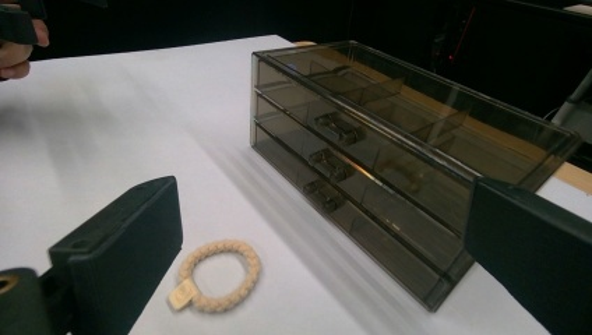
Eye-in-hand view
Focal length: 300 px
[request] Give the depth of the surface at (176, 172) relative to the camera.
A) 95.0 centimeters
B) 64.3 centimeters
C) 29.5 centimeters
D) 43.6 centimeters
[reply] C
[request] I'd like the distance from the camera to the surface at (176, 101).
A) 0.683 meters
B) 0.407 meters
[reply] B
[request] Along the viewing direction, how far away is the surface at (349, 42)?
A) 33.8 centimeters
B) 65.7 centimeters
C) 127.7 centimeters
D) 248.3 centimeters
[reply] A
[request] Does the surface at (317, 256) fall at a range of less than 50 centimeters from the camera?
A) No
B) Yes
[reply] B
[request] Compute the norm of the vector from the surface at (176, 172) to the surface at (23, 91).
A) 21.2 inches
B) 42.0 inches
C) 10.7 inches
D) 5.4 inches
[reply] C
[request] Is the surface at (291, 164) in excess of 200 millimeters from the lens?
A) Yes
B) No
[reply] A
